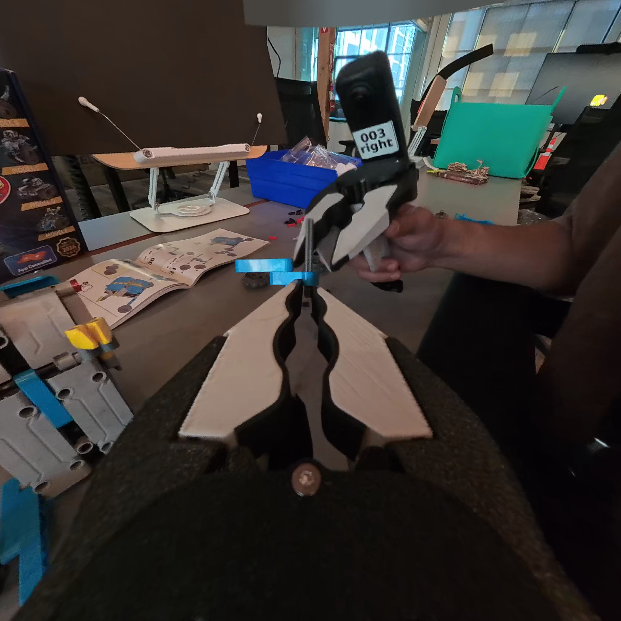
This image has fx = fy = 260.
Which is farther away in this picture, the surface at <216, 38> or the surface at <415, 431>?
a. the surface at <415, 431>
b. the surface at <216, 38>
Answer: b
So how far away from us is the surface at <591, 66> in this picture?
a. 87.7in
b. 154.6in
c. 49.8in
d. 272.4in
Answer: b
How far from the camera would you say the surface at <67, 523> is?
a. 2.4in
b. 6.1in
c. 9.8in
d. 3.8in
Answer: b
